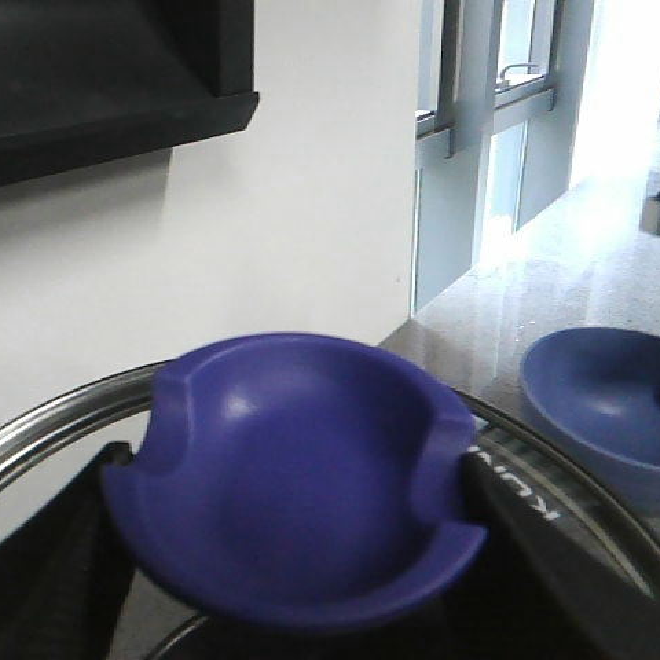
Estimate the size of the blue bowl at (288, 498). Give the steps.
True span: about 5.4 cm
Edges: (103, 483), (458, 483)
Span in pixels = 458 - 103 = 355 px
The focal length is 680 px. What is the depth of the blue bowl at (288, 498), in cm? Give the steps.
Depth = focal length * true span / span in pixels = 680 * 5.4 / 355 = 10.3 cm
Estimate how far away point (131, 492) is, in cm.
9.7
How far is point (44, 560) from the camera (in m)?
0.09
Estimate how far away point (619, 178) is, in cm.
145.0
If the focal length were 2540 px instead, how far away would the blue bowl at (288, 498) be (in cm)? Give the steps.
Depth = focal length * true span / span in pixels = 2540 * 5.4 / 355 = 38.6 cm
